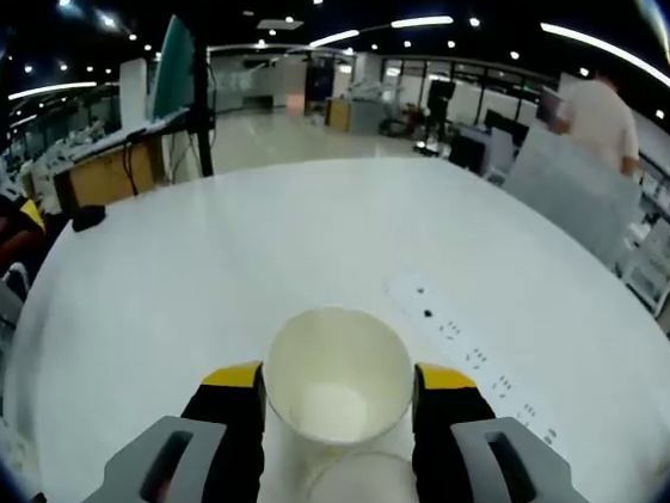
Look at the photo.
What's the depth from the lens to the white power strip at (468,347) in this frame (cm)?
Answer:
21.9
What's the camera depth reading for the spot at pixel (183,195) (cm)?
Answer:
44.4
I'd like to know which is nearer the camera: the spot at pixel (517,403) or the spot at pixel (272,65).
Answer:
spot at pixel (517,403)
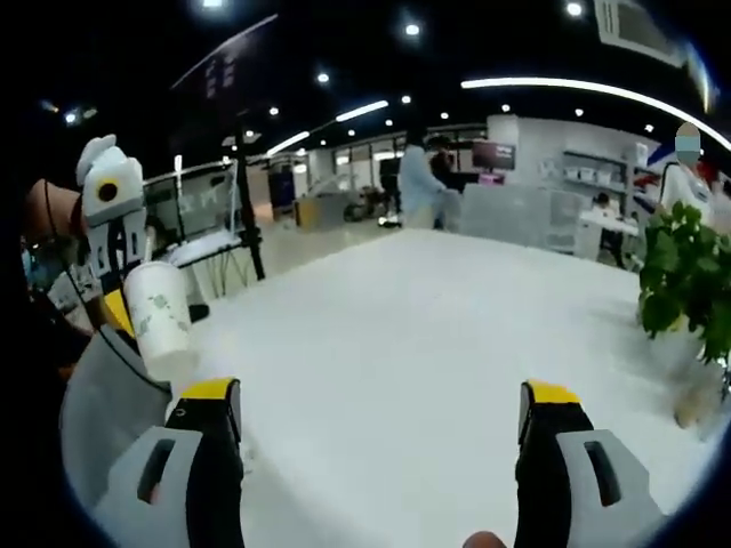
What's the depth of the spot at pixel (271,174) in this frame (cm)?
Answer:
511.5
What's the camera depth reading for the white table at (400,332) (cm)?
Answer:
43.8
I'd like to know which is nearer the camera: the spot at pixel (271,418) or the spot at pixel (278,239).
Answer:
spot at pixel (271,418)
